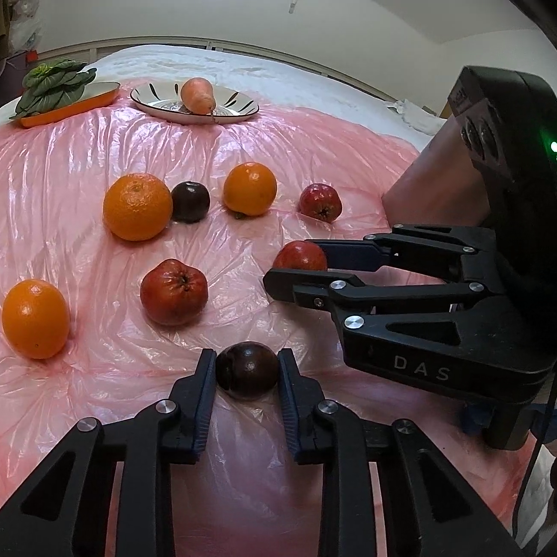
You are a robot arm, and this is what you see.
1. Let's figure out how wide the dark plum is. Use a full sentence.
In reality, the dark plum is 2.6 centimetres wide.
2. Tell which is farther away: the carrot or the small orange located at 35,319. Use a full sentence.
Of the carrot and the small orange located at 35,319, the more distant from the viewpoint is the carrot.
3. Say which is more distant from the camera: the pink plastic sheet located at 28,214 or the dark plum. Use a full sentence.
Out of the pink plastic sheet and the dark plum, the one further from the camera is the pink plastic sheet.
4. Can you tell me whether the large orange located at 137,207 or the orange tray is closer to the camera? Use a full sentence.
Comparing how far the large orange located at 137,207 and the orange tray are from the camera, the nearer is the large orange.
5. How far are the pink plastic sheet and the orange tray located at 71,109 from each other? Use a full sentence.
The direct distance between the pink plastic sheet and the orange tray works out to 21.8 centimetres.
